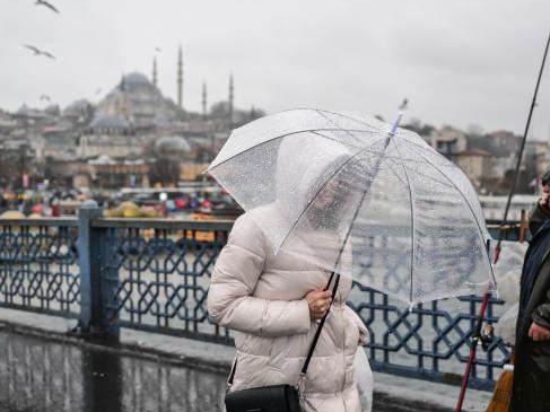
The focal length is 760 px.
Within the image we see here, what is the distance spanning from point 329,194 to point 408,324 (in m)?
2.80

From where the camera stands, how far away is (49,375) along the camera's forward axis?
6125 mm

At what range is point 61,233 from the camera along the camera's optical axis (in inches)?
319

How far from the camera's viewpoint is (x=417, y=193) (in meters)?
2.96

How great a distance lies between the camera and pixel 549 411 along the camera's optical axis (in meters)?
3.30

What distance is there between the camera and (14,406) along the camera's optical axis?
5.25 m

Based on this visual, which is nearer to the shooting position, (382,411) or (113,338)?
(382,411)

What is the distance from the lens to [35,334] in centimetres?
780

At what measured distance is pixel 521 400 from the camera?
11.2ft

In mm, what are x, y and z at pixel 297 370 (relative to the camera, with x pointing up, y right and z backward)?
(-618, 84, -2863)

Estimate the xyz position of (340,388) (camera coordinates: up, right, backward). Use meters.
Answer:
(-0.69, 0.25, -2.91)

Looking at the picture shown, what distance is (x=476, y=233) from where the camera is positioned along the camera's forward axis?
10.2 ft

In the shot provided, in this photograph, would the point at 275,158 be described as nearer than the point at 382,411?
Yes

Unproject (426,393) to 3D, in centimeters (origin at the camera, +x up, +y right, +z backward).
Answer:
(-138, 111, -567)

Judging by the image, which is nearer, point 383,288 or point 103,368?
point 383,288

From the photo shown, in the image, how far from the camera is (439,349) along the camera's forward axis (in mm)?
11803

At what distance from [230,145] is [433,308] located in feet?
8.54

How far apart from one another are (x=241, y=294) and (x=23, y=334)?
5695mm

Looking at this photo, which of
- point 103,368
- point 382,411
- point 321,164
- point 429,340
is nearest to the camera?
point 321,164

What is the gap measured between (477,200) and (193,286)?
153 inches

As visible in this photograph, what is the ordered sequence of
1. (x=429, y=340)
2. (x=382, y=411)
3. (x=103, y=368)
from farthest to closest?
(x=429, y=340), (x=103, y=368), (x=382, y=411)

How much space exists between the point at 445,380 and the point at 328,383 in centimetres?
264

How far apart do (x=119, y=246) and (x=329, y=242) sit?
16.0 feet
